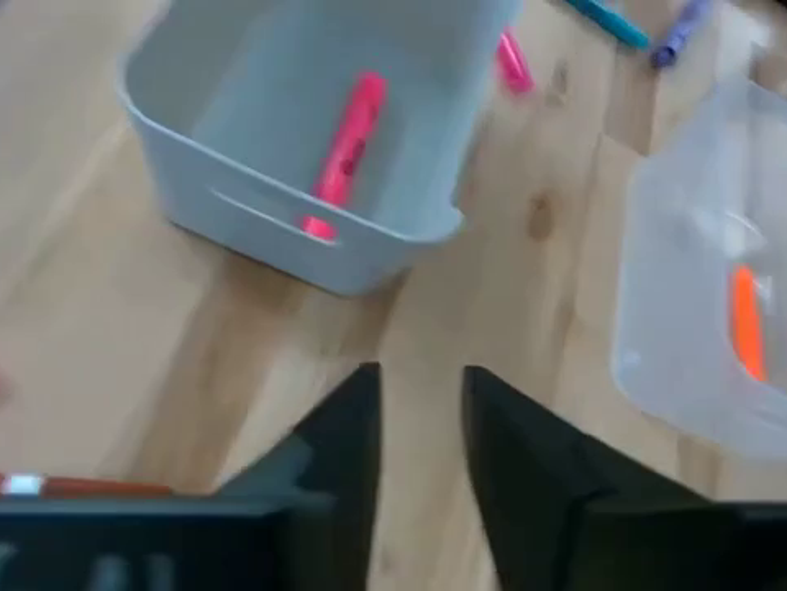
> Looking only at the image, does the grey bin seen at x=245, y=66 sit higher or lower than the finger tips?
higher
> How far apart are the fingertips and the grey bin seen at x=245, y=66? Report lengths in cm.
25.5
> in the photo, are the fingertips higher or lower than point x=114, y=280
lower
